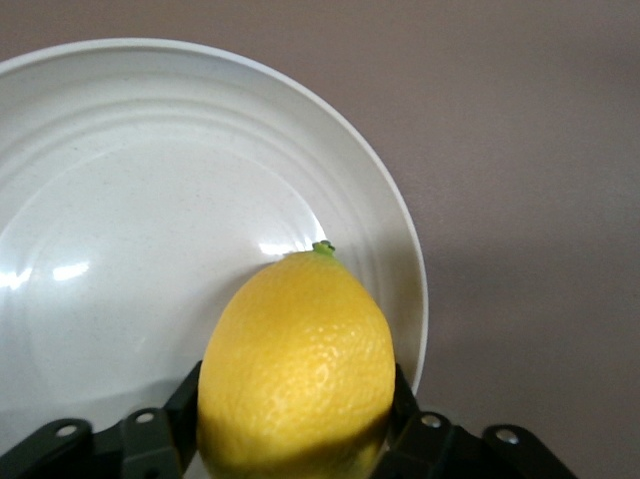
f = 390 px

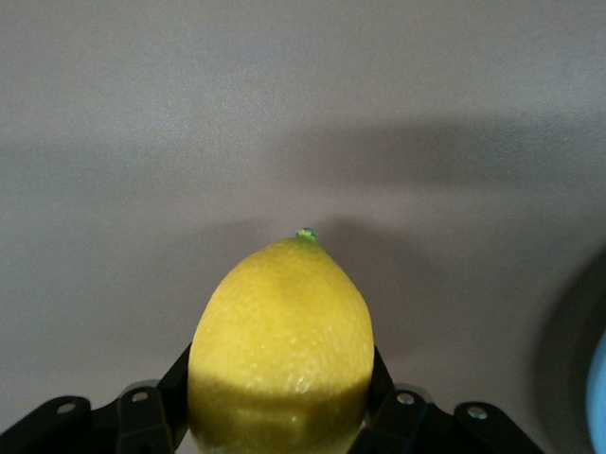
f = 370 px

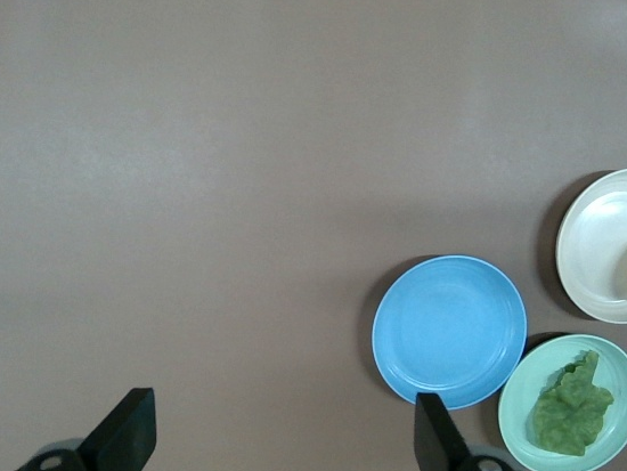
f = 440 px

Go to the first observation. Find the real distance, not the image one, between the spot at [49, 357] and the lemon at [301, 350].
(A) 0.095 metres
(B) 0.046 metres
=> A
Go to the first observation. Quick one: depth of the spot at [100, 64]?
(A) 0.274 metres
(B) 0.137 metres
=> B
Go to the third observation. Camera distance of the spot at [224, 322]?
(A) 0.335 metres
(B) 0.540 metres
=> B
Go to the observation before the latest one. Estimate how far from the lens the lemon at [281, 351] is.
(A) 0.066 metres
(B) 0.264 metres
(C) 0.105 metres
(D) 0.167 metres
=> C
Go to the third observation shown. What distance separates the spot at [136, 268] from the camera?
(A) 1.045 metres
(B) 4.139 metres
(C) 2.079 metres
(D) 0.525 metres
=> D
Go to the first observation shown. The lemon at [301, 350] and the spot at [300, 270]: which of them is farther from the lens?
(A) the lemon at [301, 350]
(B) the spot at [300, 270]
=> B
